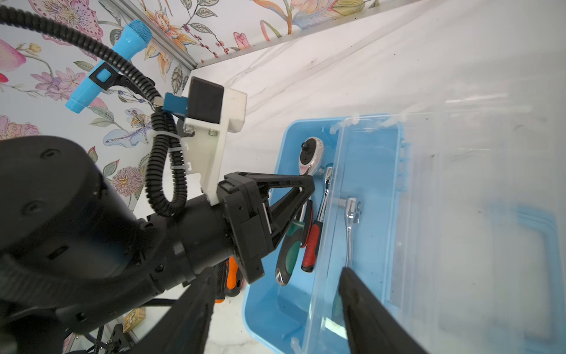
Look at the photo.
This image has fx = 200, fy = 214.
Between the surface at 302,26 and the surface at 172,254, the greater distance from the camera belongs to the surface at 302,26.
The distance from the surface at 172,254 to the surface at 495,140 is 34.8 cm.
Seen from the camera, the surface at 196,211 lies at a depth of 15.7 cm.
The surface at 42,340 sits 11.2 cm from the camera.
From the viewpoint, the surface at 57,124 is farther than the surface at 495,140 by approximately 28.8 cm.
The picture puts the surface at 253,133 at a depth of 44.8 cm.
